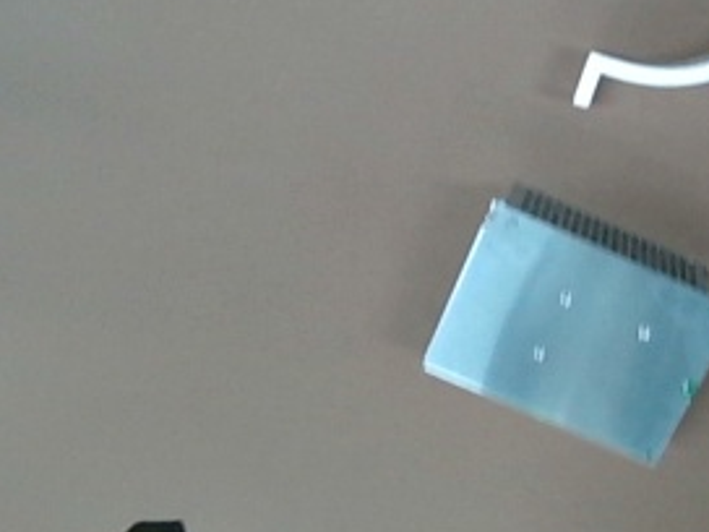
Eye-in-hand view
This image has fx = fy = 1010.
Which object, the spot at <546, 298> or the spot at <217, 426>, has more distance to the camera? spot at <217, 426>
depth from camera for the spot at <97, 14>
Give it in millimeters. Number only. 532
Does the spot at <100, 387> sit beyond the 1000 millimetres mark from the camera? No.
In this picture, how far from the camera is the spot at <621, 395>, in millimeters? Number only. 495
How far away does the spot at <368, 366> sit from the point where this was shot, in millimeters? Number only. 568
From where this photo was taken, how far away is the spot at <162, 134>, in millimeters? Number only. 547
